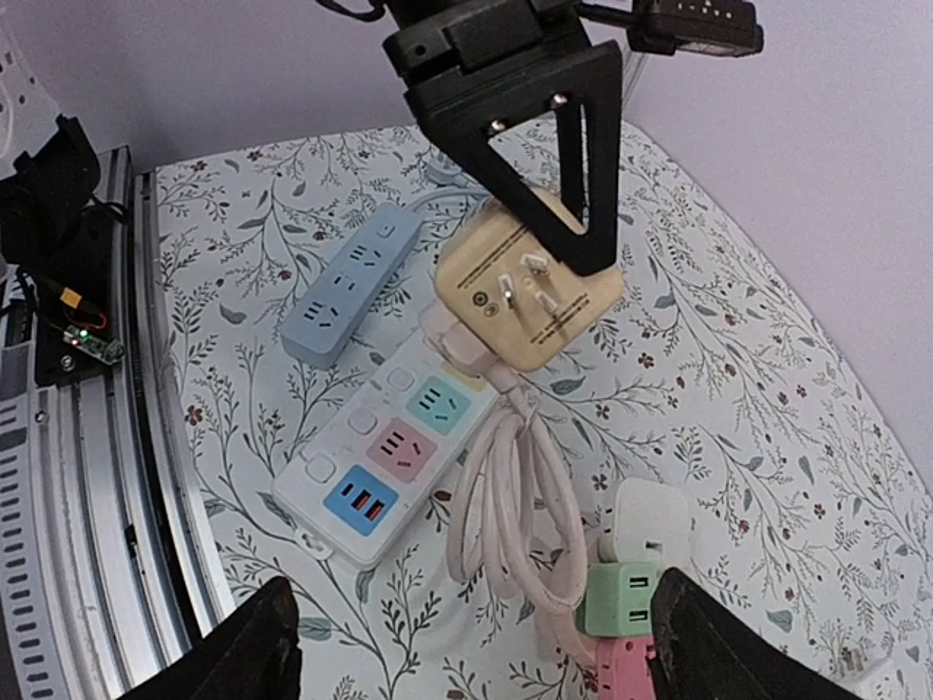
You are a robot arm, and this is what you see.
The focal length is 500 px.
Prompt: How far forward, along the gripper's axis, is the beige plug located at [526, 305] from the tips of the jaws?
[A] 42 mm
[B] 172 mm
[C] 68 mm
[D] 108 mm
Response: [D]

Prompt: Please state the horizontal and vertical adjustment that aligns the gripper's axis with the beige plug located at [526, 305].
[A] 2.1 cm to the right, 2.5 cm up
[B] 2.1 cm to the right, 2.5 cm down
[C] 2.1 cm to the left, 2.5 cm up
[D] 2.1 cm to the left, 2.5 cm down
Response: [A]

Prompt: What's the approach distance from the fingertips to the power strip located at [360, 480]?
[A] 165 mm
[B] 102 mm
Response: [A]

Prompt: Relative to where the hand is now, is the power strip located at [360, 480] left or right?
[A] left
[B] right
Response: [A]

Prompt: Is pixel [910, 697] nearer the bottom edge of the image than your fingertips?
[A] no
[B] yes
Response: [B]

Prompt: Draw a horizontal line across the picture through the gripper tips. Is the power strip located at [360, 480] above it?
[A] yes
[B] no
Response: [A]

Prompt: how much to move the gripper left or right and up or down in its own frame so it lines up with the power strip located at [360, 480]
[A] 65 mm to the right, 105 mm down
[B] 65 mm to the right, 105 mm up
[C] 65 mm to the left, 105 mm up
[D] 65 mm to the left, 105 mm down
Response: [D]

